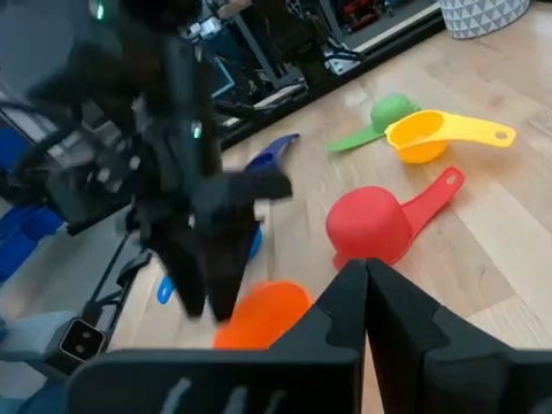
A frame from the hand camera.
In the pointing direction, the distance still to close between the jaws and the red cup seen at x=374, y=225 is 190 millimetres.
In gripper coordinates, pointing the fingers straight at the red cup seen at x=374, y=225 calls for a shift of 29 millimetres right and 66 millimetres down.
